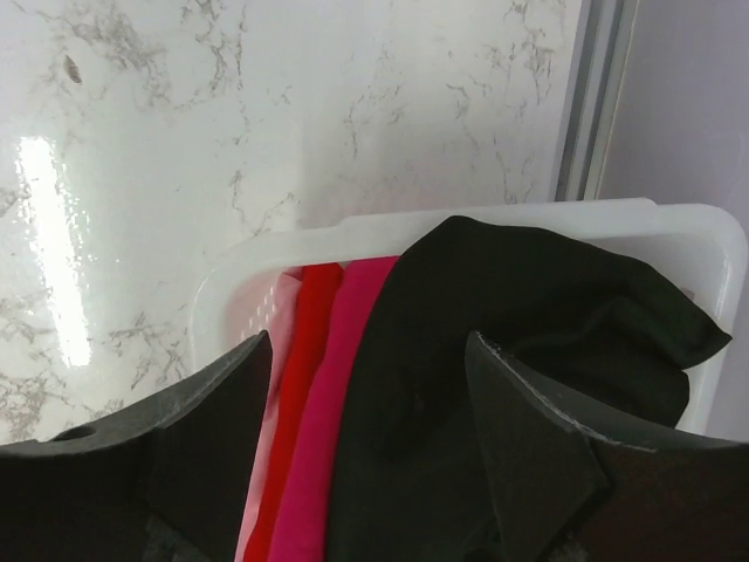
Input: Give a pixel on a magenta-pink t-shirt, and its distance along the optical axis in cm.
Output: (x=339, y=398), 19.4 cm
Input: the crumpled black t-shirt near (x=527, y=316) less than 20 cm from the end effector fingertips
Output: yes
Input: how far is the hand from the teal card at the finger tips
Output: I don't see a teal card.
Input: Find the white basket and give the pixel.
Output: (x=351, y=234)
